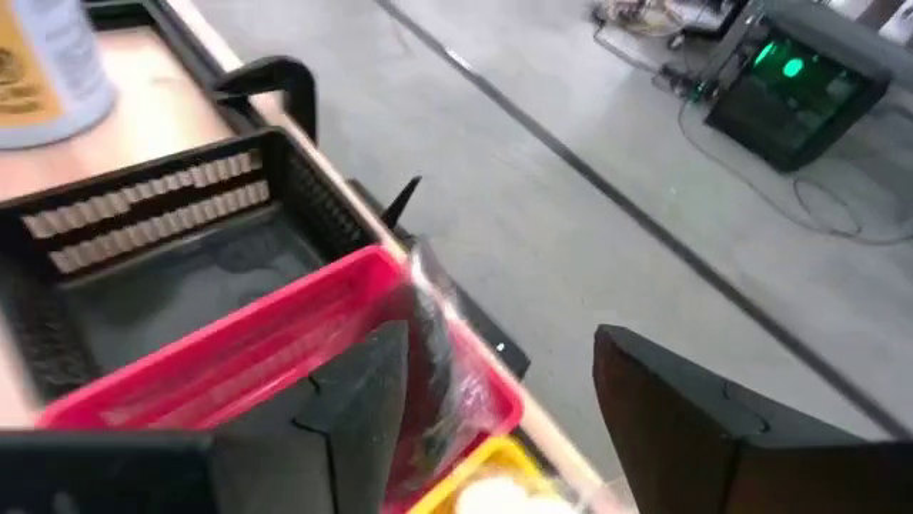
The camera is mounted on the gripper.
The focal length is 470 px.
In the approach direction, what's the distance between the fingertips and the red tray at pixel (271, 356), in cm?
10.4 cm.
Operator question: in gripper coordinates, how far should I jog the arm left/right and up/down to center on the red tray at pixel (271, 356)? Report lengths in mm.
Left by 103 mm, down by 71 mm.
